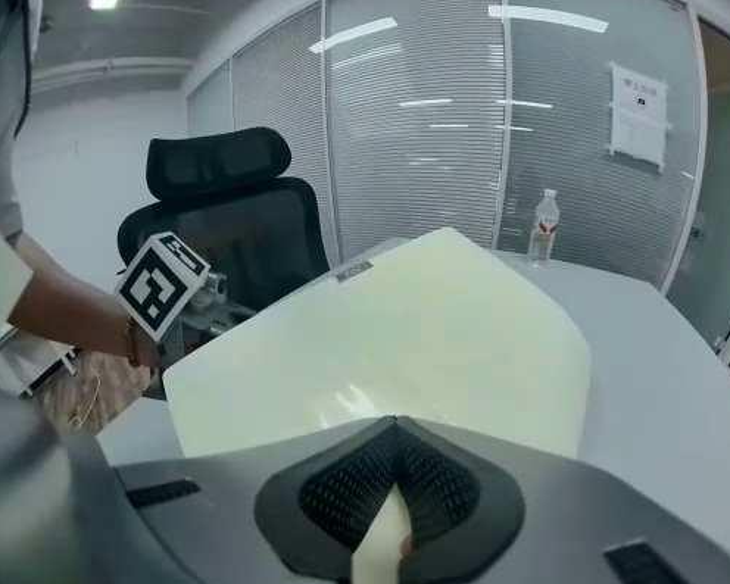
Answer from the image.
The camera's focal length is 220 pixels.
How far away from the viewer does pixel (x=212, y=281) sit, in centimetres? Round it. 22 cm
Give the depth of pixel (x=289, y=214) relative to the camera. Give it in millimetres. 608 mm
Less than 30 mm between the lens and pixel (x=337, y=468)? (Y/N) N
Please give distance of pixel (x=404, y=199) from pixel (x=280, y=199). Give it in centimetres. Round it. 88 cm
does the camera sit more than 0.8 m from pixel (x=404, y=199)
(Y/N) Y
